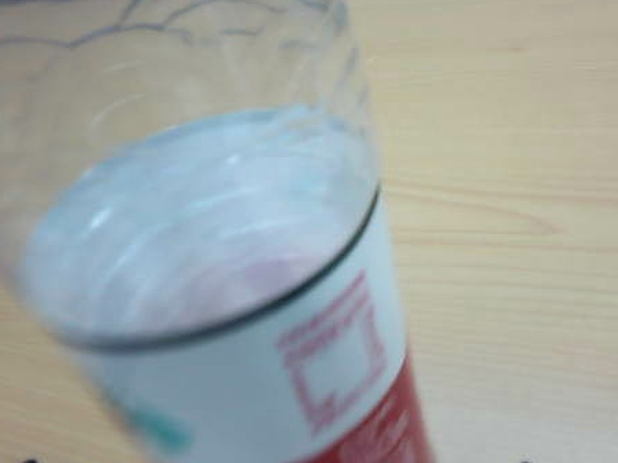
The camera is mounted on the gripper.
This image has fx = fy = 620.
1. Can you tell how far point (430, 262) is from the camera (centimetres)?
roughly 27.3 centimetres
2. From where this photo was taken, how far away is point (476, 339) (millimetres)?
roughly 235 millimetres
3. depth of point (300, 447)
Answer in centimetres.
roughly 10.7 centimetres
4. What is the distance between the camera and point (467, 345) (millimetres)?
roughly 233 millimetres
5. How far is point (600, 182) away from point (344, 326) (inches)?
roughly 9.3 inches
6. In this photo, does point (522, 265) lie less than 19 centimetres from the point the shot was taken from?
nope
